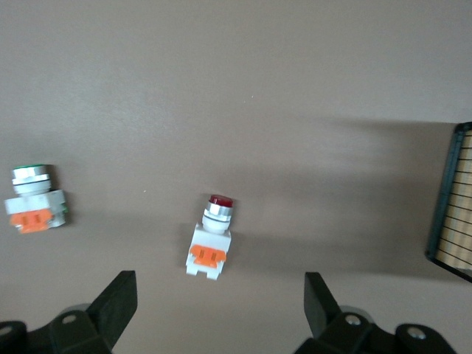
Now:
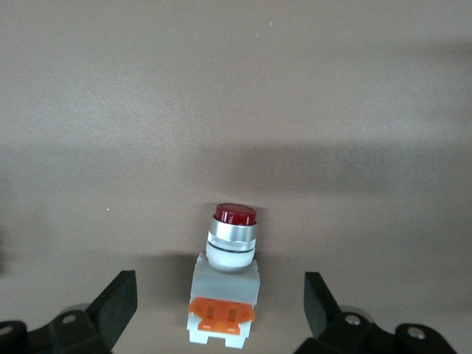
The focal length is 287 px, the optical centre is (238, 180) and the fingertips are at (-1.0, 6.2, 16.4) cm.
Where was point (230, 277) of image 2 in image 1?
[214, 234]
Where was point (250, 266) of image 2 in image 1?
[226, 230]
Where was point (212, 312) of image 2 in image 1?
[202, 253]
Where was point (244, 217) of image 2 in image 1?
[226, 202]
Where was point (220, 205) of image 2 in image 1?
[212, 195]
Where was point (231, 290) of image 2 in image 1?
[214, 241]
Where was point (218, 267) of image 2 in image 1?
[208, 228]
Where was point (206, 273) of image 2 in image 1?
[201, 231]
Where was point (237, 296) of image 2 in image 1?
[217, 245]
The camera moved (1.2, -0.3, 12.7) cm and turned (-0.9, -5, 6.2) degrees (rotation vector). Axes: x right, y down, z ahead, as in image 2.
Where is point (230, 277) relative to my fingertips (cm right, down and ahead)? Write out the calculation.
Same point in image 1: (214, 234)
Lens distortion: small
Without the rotation = (214, 234) rotated by (0.9, 5, -6.2) degrees = (245, 230)
Shift in y = 230 - 277 = -47 px
Pixels from centre = 230 - 180 = 50 px
Depth = (focal length · move down - pixels from centre · move ahead) / shift = (287 · (-0.3) - 50 · 12.7) / (-47) = (-86.1 - 635) / (-47) = -721.1 / (-47) = 15.3 cm
Right of the camera = (x - centre x) · depth / focal length = (230 - 238) · 15.3 / 287 = -0.4 cm
Down from the camera = (y - centre y) · depth / focal length = (277 - 180) · 15.3 / 287 = 5.2 cm
From the fingertips = (right, down, depth) - fingertips = (-0.4, 5.2, 15.3) - (-1.0, 6.2, 16.4) = (0.6, -1.0, -1.1) cm
Would closing now pinch that exact spot? maybe
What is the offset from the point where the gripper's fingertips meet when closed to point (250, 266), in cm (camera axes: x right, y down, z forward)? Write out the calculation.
Same point in image 1: (226, 230)
Lens distortion: small
Without the rotation = (226, 230) rotated by (0.9, 5, -6.2) degrees = (256, 225)
Shift in y = 225 - 266 = -41 px
Pixels from centre = 225 - 180 = 45 px
Depth = (focal length · move down - pixels from centre · move ahead) / shift = (287 · (-0.3) - 45 · 12.7) / (-41) = (-86.1 - 571.5) / (-41) = -657.6 / (-41) = 16.0 cm
Right of the camera = (x - centre x) · depth / focal length = (250 - 238) · 16.0 / 287 = 0.7 cm
Down from the camera = (y - centre y) · depth / focal length = (266 - 180) · 16.0 / 287 = 4.8 cm
From the fingertips = (right, down, depth) - fingertips = (0.7, 4.8, 16.0) - (-1.0, 6.2, 16.4) = (1.7, -1.4, -0.4) cm
Would closing now pinch that exact spot? maybe
